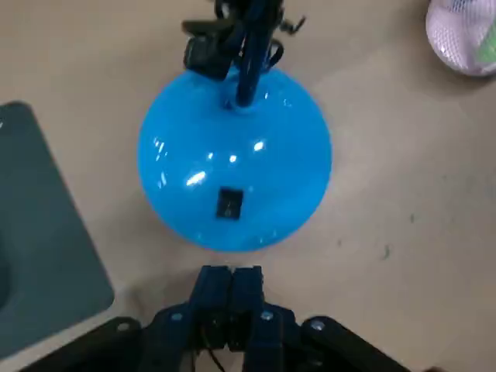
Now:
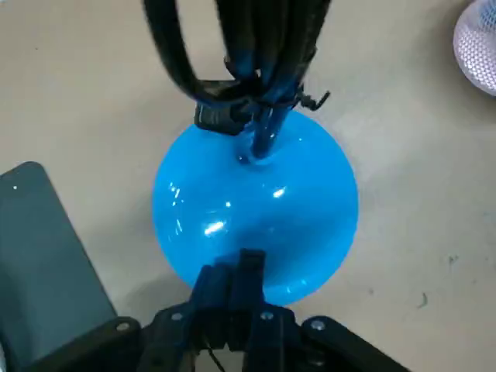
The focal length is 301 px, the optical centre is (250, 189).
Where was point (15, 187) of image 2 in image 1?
[1, 127]
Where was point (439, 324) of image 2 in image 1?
[398, 275]
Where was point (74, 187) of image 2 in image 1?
[61, 130]
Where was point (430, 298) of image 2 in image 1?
[392, 252]
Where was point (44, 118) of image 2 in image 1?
[35, 62]
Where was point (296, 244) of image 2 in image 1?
[272, 193]
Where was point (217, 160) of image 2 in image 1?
[202, 110]
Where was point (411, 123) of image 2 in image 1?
[383, 92]
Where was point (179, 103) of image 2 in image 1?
[169, 58]
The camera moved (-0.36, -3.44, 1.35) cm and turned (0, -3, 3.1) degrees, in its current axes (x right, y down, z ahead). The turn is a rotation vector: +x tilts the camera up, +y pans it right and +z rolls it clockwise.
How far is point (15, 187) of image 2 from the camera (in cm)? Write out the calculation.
In image 1: (1, 127)
Lens distortion: small
With the camera's turn undone = (1, 127) rotated by (0, 3, -3.1) degrees = (24, 142)
Shift in y = 142 - 187 = -45 px
Pixels from centre = 142 - 189 = -47 px
Depth = (focal length * move down - pixels from centre * move ahead) / shift = (301 * (-3.44) - (-47) * 1.35) / (-45) = (-1035.44 - (-63.45)) / (-45) = -971.99 / (-45) = 21.6 cm
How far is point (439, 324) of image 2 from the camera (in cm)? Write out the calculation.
In image 1: (398, 275)
Lens distortion: small
With the camera's turn undone = (398, 275) rotated by (0, 3, -3.1) degrees = (423, 269)
Shift in y = 269 - 324 = -55 px
Pixels from centre = 269 - 189 = 80 px
Depth = (focal length * move down - pixels from centre * move ahead) / shift = (301 * (-3.44) - 80 * 1.35) / (-55) = (-1035.44 - 108) / (-55) = -1143.44 / (-55) = 20.8 cm
